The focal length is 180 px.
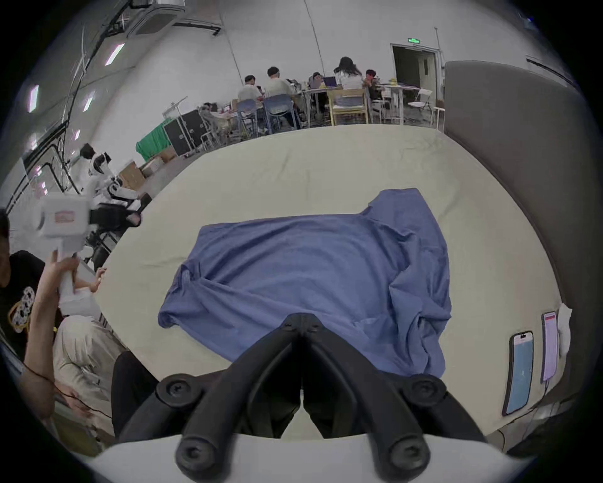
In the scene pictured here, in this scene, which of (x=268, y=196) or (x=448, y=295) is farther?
(x=268, y=196)

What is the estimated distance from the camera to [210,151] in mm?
3851

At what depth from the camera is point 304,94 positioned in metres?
2.561

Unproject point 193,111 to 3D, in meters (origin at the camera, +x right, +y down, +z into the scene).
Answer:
(-3.189, -3.871, 3.738)

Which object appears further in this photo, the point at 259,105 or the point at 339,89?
the point at 259,105

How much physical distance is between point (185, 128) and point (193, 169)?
4324 millimetres

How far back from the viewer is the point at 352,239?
377 millimetres

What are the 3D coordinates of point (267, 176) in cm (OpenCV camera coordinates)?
(-13.6, -25.6, 67.0)

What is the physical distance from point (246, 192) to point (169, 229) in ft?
1.192

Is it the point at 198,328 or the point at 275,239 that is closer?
the point at 198,328

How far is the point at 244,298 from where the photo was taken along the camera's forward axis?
327 mm

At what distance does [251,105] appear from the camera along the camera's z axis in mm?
2648

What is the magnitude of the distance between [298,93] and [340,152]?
2.948 metres

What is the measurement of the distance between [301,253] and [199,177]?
91.8 centimetres

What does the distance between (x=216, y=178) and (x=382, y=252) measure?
0.845 meters

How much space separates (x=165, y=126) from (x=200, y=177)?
5.031 metres

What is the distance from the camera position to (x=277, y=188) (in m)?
0.586

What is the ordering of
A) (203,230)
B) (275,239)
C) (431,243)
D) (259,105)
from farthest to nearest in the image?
(259,105), (203,230), (275,239), (431,243)

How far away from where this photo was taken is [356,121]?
2.878 m

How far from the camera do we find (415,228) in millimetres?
351

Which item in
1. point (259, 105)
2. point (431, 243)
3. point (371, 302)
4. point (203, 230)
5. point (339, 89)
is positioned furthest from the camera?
point (259, 105)

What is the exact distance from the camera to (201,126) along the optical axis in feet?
13.771

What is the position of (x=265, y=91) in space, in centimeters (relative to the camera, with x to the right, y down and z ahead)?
(-57.9, -244.8, 220.6)
